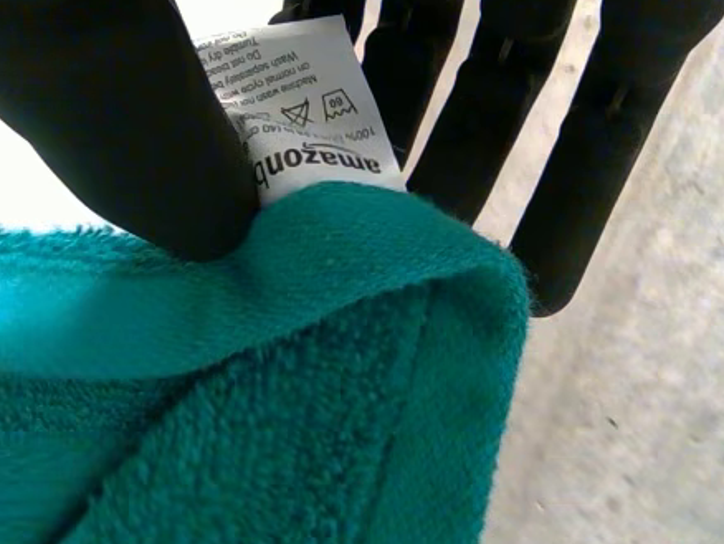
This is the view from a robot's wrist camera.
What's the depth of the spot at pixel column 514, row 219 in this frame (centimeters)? Approx. 76.3 cm
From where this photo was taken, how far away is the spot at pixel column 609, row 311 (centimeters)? Approx. 69.6 cm
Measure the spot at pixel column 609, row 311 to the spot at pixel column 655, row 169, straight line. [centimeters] Approx. 16.4 cm
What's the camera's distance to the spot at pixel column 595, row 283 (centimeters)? Approx. 71.2 cm
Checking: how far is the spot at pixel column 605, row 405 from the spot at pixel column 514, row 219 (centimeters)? Approx. 23.0 cm
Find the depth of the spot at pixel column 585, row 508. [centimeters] Approx. 64.9 cm
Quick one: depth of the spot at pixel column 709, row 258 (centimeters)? Approx. 66.7 cm
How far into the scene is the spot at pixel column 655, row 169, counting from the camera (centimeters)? Approx. 71.9 cm
